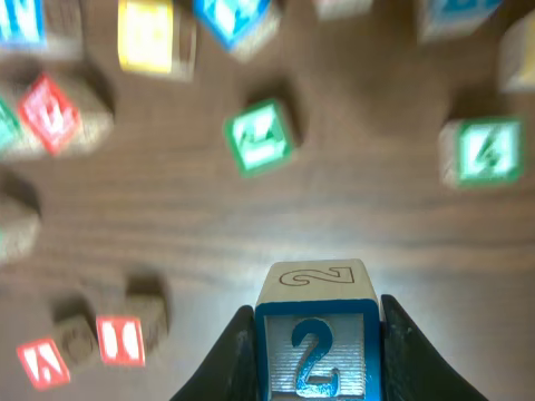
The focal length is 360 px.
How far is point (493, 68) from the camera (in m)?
0.199
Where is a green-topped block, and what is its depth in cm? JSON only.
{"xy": [259, 135], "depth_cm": 19.1}
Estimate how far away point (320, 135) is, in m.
0.217
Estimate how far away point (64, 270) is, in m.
0.255
